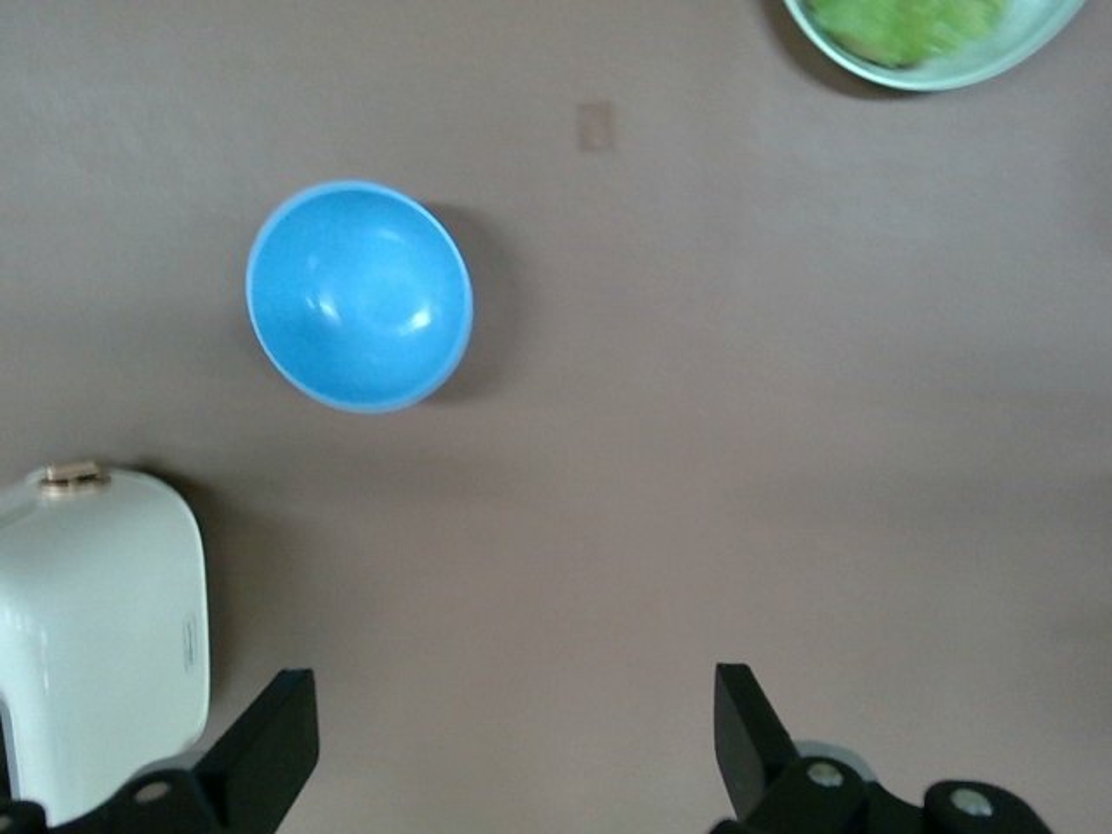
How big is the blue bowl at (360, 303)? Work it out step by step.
Real size ≈ 13.6 cm
Edge pixels: (359, 181), (359, 410)
Size in pixels = 410 − 181 = 229 px
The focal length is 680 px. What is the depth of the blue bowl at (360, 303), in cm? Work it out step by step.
Distance from the camera = focal length × real size ÷ size in pixels = 680 × 13.6 ÷ 229 = 40.4 cm
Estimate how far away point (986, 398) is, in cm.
46.8
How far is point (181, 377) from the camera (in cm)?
47.0
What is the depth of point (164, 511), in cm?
45.8
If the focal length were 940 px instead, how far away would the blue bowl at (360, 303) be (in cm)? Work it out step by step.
Distance from the camera = focal length × real size ÷ size in pixels = 940 × 13.6 ÷ 229 = 55.8 cm
